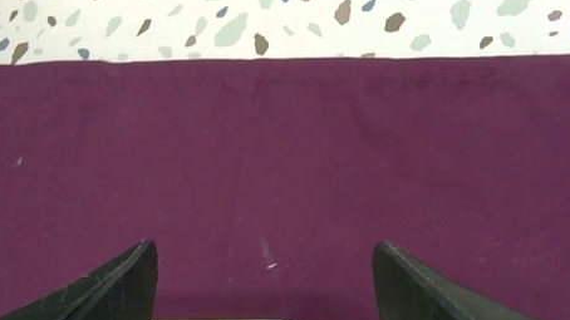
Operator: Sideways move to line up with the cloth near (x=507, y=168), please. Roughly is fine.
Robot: right by 15 centimeters
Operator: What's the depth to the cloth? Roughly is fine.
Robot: 31 centimeters
